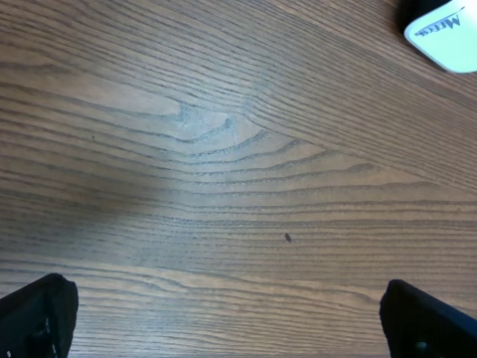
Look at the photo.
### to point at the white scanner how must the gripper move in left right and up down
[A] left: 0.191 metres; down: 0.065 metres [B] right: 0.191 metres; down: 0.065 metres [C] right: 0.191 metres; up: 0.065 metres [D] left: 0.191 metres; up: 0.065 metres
C

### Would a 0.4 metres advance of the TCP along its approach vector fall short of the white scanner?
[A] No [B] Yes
A

